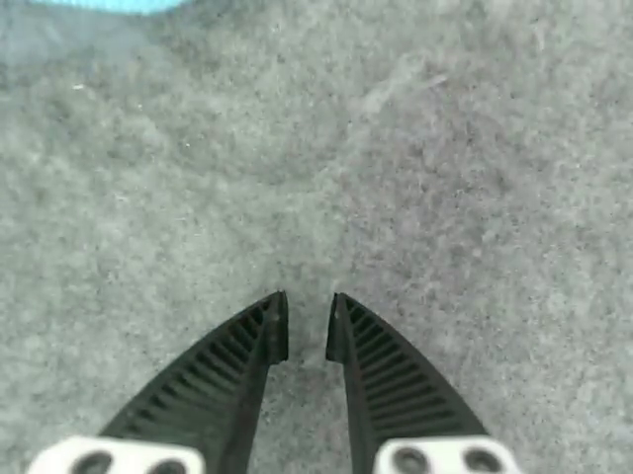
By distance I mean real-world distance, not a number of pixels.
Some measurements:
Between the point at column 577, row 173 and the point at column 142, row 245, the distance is 151 mm.
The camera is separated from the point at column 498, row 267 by 155 mm.
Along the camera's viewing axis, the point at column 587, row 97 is 162 mm out.
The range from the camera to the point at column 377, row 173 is 153 mm.
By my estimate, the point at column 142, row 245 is 142 mm from the camera.
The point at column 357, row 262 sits 150 mm from the camera.
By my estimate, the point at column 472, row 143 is 157 mm from the camera.
